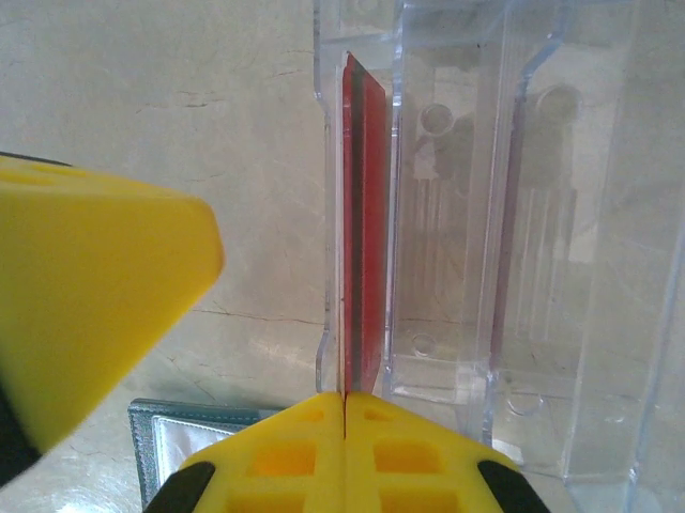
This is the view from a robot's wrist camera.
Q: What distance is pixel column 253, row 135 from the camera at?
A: That's 14.9 centimeters.
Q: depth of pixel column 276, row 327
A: It's about 16.3 centimeters away.
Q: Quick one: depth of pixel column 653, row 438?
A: Somewhere near 12.9 centimeters.
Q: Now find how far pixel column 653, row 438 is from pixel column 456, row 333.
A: About 6.6 centimeters, straight-line.
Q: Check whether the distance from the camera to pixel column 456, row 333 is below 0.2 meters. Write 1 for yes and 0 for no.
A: 1
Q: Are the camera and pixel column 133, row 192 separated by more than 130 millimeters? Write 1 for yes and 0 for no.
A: 0
